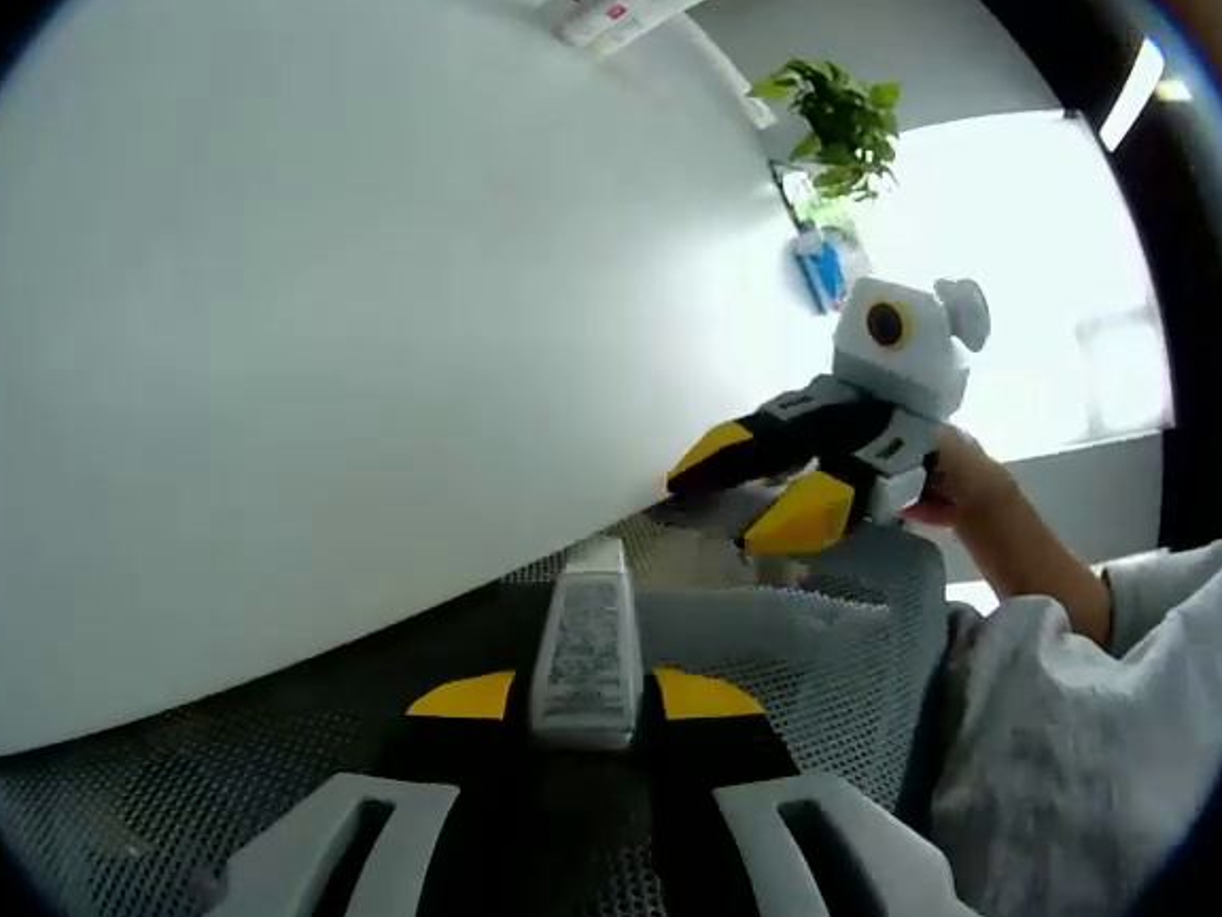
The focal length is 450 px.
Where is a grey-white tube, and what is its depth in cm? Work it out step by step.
Pixel: (590, 652)
Endpoints: (539, 644), (639, 644)
Apparent size = 639 - 539 = 100 px
Real size ≈ 2.6 cm
Distance = focal length * real size / apparent size = 450 * 2.6 / 100 = 11.7 cm
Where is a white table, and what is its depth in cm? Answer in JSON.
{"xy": [310, 300], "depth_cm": 11.4}
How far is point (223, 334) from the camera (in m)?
0.09
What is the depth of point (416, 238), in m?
0.14
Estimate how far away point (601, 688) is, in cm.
9.6
